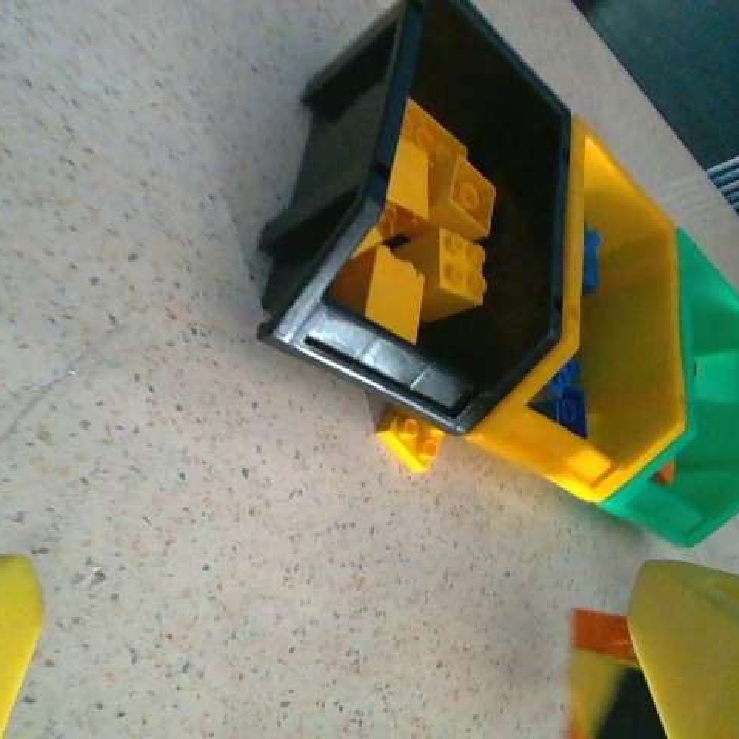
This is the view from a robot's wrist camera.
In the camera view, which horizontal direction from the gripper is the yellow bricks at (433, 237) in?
Right.
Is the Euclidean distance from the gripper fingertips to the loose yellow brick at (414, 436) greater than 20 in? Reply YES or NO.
NO.
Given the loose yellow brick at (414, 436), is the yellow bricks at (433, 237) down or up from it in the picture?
Up.
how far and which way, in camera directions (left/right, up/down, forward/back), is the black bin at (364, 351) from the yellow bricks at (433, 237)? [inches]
Left: 1.4 in, down: 2.2 in and back: 1.7 in.
